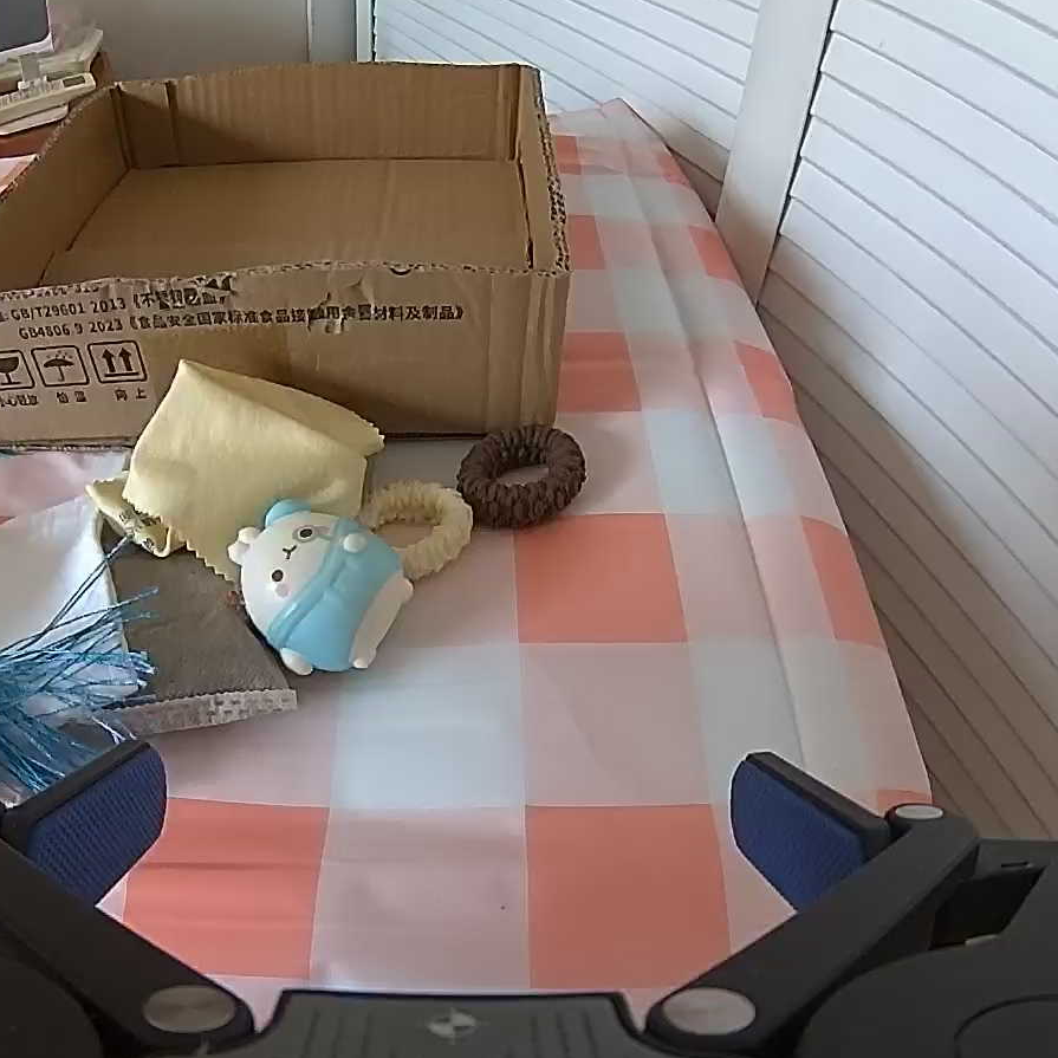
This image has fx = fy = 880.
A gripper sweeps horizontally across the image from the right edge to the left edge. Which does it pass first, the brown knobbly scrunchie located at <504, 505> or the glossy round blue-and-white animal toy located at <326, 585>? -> The brown knobbly scrunchie.
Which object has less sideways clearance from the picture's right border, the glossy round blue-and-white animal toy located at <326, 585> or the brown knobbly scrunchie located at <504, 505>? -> The brown knobbly scrunchie.
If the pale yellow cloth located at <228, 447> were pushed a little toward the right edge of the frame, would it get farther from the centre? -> No.
